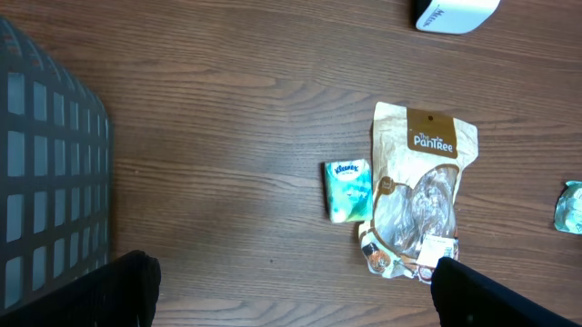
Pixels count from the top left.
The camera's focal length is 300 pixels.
From the tips of the fingers, how far is it to the teal packet at (348, 173), in cm? Return JSON.
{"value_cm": 27.5}
